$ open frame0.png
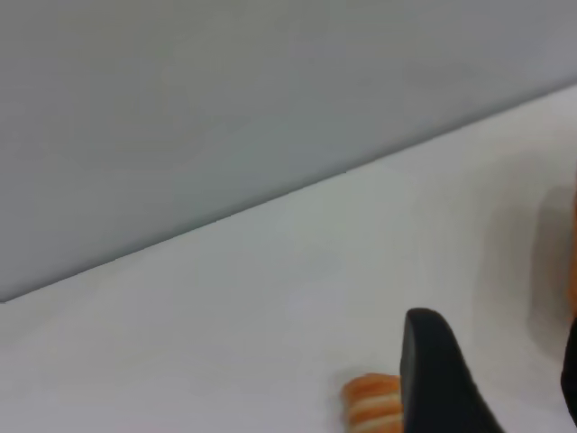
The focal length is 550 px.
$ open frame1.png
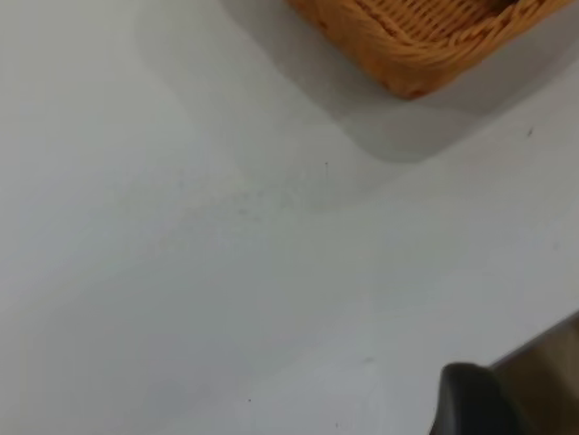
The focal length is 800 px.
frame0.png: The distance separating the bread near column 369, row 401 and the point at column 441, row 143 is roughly 33.8 centimeters.
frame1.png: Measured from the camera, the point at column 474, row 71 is 50.5 centimeters away.
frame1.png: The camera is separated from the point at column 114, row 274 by 45.2 centimeters.
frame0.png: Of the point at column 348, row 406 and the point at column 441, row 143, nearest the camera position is the point at column 348, row 406.
